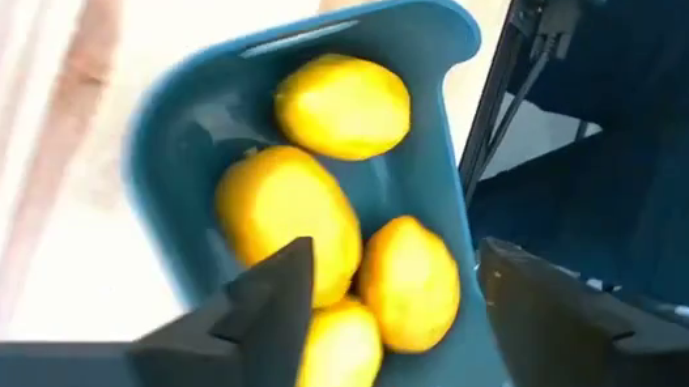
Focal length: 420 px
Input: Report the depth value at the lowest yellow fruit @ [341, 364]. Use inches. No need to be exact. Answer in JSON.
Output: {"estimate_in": 8}
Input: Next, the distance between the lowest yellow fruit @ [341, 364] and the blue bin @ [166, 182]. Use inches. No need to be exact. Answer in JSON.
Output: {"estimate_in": 5}
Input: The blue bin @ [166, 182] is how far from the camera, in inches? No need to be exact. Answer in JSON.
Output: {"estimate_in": 8}
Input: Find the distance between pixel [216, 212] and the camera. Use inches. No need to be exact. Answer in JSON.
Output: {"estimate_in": 7}
